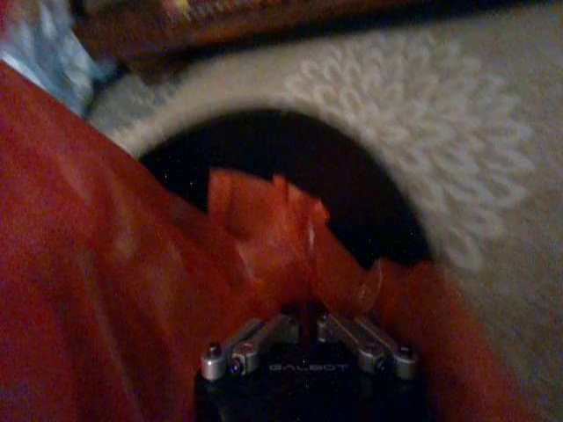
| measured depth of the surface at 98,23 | 64.4 centimeters |
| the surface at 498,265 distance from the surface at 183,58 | 76.4 centimeters |
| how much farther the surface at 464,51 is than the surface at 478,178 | 10.7 centimeters |
